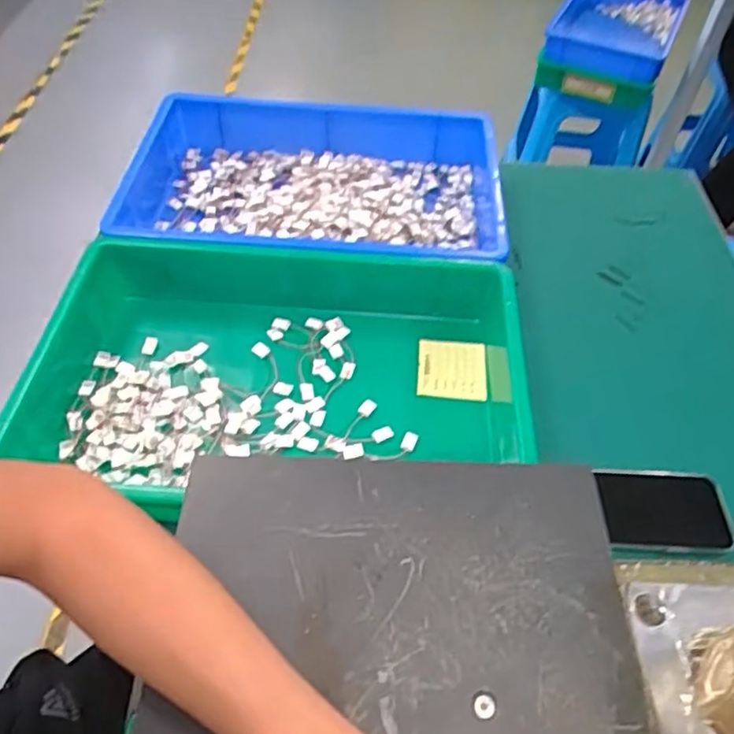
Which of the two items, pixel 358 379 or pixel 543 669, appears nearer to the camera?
pixel 543 669

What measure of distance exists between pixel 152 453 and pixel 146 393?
2.79 inches

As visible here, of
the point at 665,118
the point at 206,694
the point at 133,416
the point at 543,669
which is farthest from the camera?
the point at 665,118

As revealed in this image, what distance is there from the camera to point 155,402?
0.600 m

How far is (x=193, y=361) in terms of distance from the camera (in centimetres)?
63.3

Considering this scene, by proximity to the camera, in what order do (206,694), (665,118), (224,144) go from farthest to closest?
(665,118), (224,144), (206,694)

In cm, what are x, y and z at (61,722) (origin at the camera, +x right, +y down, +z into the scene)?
(-25.0, 29.2, 50.2)

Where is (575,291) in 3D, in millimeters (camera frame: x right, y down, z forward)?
(250, -90, 736)

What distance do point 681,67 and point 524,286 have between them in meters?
1.424

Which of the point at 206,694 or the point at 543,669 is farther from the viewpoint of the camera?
the point at 543,669

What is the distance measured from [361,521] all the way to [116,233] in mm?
426

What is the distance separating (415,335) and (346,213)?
176mm

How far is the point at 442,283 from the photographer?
660mm

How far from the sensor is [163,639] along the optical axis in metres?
0.328

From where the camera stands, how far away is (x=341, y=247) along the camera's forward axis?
0.646m

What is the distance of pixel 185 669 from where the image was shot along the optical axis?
32.6cm

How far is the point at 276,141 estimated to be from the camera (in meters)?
0.874

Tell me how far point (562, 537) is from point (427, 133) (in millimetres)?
605

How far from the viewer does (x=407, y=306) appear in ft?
2.250

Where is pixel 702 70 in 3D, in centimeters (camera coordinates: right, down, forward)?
(93.9, -83.1, 171.6)

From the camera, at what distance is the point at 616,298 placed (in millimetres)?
724

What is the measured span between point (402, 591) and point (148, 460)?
277 millimetres

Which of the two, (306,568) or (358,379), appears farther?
(358,379)
